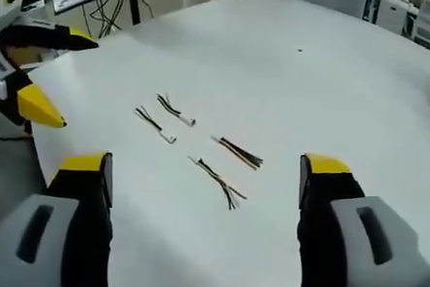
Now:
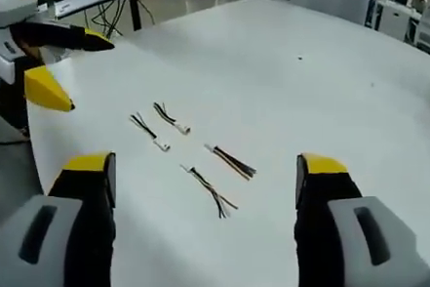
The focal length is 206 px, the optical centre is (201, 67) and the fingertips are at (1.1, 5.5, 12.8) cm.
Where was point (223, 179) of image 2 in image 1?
[231, 169]
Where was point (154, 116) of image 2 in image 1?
[159, 109]
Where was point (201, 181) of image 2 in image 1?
[209, 172]
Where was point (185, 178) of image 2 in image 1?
[193, 169]
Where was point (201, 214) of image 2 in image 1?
[208, 206]
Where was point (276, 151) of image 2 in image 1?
[279, 145]
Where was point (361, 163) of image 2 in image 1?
[361, 156]
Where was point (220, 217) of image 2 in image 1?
[230, 208]
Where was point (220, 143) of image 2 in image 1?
[225, 135]
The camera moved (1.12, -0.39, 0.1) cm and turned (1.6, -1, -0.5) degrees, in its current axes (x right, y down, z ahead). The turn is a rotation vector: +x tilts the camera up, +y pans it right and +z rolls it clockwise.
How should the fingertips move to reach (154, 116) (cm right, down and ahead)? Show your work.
Same point in image 1: (159, 109)
Lens distortion: small
Corrected for the turn = (159, 109) rotated by (-1.6, 1, 0.5) degrees = (162, 115)
Parallax in x = 162 − 154 = 8 px, too small to triangulate
Depth ≈ 33.0 cm
Right of the camera ≈ -7.8 cm
Down from the camera ≈ 8.2 cm
From the fingertips = (right, down, depth) − fingertips = (-7.8, 8.2, 33.0) − (1.1, 5.5, 12.8) = (-8.9, 2.7, 20.2) cm
Between the fingers? no
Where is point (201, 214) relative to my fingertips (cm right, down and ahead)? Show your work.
Same point in image 1: (208, 206)
Lens distortion: too large to triangulate
Depth ≈ 18.7 cm
Right of the camera ≈ 0.0 cm
Down from the camera ≈ 16.4 cm
From the fingertips = (right, down, depth) − fingertips = (0.0, 16.4, 18.7) − (1.1, 5.5, 12.8) = (-1.1, 10.9, 5.9) cm
Between the fingers? no
